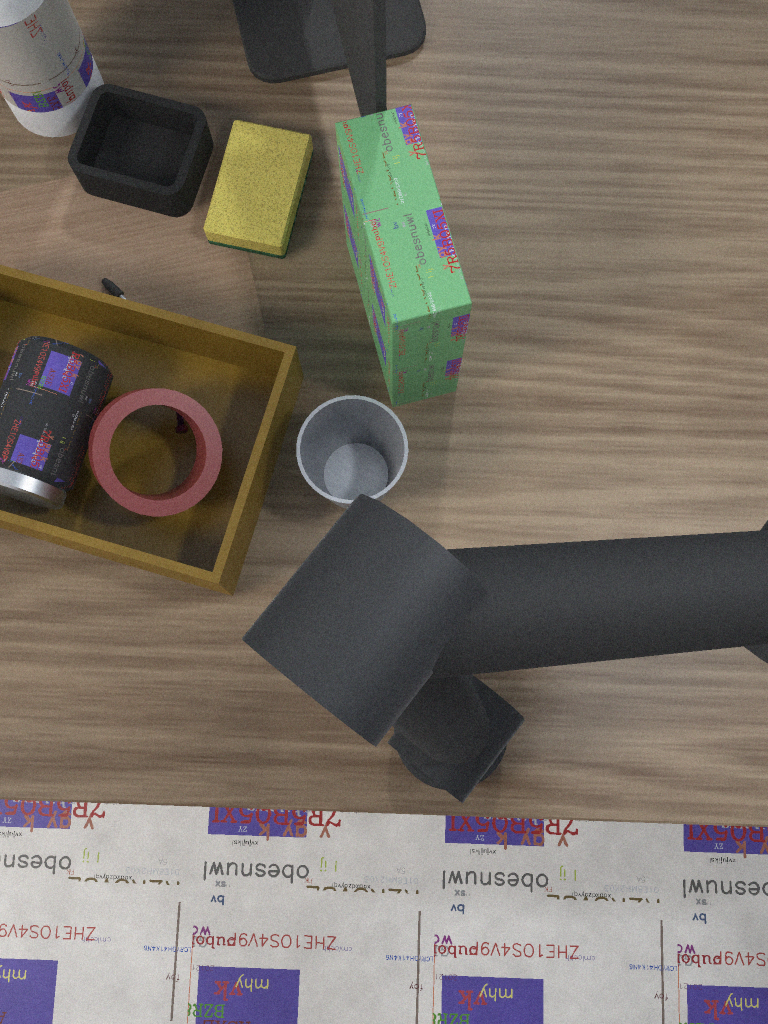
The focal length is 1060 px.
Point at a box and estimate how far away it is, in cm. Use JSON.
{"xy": [402, 254], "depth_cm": 74.0}
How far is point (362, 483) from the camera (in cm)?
90.2
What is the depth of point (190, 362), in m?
0.925
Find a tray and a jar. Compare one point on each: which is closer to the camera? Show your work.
Tray: at (141, 150), depth ~ 96.7 cm
Jar: at (48, 418), depth ~ 83.7 cm
Depths: 83.7 < 96.7
Closer: jar
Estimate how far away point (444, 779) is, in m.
0.729
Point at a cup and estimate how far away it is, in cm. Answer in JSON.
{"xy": [352, 449], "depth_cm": 90.8}
